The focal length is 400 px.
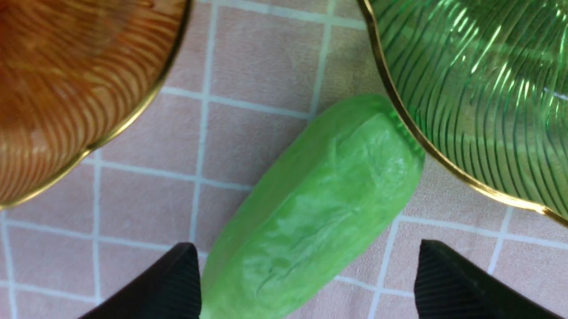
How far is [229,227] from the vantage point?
0.175 meters

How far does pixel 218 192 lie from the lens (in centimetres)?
19.9

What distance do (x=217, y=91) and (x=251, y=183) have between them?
0.152ft

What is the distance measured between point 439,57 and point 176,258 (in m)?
0.123

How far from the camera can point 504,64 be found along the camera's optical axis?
16.1 centimetres

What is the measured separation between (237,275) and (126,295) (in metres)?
0.082

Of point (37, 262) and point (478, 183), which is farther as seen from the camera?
point (37, 262)

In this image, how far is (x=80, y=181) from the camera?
20.4 centimetres

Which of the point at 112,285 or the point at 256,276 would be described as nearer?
the point at 256,276

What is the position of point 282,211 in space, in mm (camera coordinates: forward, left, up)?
(157, 4, -17)

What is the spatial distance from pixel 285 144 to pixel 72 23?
10.6 cm

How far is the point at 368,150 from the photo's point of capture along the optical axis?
14.8cm

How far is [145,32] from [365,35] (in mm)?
92

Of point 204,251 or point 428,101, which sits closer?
point 428,101

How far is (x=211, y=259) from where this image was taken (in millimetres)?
182

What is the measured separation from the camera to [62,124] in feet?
0.584

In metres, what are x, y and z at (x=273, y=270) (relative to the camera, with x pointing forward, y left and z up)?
(0.160, 0.008, -0.041)

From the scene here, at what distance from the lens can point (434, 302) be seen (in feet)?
0.338

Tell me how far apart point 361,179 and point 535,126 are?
3.09 inches

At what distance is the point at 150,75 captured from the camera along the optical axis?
168 millimetres

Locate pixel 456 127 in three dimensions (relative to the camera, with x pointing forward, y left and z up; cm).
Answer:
(16.3, -6.6, 1.6)
